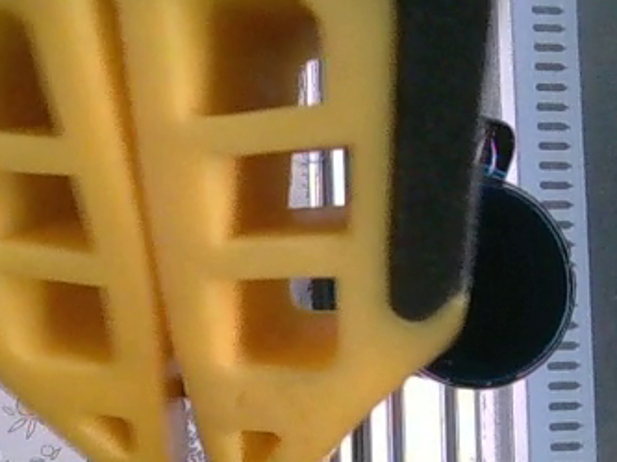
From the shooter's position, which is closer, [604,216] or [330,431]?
[330,431]

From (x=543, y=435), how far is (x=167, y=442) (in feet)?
1.215

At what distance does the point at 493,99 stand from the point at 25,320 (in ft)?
1.243

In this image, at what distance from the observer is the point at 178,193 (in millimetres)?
57

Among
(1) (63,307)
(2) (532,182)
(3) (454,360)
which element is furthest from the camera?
(2) (532,182)

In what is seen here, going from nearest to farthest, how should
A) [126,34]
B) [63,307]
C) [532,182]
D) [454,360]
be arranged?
1. [126,34]
2. [63,307]
3. [454,360]
4. [532,182]

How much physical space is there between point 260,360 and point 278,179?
1.7 cm

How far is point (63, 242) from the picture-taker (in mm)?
63

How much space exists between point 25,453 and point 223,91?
329 millimetres

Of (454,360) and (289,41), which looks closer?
(289,41)

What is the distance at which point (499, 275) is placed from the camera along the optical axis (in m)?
0.364

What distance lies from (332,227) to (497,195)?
0.278 meters

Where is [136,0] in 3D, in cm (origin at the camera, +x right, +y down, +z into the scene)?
(-1.2, -1.6, 5.0)

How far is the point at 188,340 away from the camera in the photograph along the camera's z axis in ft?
0.210

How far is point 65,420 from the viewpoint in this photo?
0.071 m

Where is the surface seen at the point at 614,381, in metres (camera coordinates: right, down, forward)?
(0.167, 0.083, 0.416)

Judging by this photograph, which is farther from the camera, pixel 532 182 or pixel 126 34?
pixel 532 182

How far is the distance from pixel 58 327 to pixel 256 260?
25 millimetres

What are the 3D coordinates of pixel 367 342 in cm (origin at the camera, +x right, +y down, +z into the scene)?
(0.5, 0.9, 6.1)

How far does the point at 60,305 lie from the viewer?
7.2cm

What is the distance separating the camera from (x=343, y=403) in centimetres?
6.5

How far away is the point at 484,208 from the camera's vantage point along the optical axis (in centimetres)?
33.7

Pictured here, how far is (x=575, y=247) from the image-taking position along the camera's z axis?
1.371 feet
